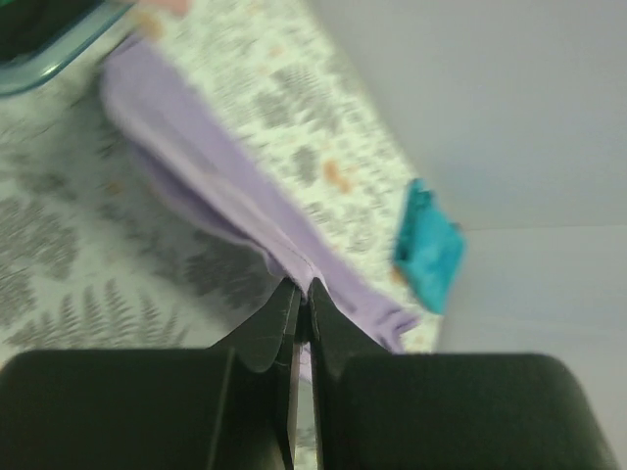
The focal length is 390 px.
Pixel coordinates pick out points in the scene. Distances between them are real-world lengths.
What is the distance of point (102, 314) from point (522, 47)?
2.124 feet

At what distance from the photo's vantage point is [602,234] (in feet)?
2.708

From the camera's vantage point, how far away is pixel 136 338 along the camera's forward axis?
36.8 cm

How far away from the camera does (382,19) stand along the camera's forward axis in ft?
1.915

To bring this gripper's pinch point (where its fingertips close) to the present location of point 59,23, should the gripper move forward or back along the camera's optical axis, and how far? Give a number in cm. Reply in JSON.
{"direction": "forward", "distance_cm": 11.5}

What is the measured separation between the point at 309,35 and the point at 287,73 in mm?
90

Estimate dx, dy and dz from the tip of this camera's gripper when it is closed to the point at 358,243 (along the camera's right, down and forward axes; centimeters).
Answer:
(9.1, -1.0, 51.1)

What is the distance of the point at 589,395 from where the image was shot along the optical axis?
0.698 m

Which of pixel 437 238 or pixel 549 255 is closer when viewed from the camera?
pixel 437 238

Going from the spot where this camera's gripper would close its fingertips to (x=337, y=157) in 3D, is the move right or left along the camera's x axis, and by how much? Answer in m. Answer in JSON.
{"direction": "right", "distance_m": 0.053}

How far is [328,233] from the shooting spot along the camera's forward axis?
0.600 metres

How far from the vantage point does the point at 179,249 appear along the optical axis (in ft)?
1.333

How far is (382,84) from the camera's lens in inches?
27.06

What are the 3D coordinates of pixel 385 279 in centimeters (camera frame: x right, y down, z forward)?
(15.1, 7.7, 72.7)

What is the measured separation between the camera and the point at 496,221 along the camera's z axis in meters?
0.946

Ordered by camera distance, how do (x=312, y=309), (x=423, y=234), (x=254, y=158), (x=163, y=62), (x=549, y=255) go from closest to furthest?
1. (x=312, y=309)
2. (x=163, y=62)
3. (x=254, y=158)
4. (x=423, y=234)
5. (x=549, y=255)

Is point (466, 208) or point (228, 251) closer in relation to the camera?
point (228, 251)

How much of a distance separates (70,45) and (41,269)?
174 millimetres

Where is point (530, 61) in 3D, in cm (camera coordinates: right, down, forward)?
(33.8, -26.7, 57.1)

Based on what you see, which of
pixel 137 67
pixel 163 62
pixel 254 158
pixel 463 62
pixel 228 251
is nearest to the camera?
pixel 137 67

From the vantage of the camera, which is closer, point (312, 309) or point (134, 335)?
point (312, 309)

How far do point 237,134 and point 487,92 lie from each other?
0.437m

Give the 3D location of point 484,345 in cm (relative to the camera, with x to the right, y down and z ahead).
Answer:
(39.7, 23.7, 84.7)

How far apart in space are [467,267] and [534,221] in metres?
0.186

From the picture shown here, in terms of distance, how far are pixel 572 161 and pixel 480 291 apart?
0.352m

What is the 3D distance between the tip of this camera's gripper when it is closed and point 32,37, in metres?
0.264

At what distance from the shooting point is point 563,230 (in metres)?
0.878
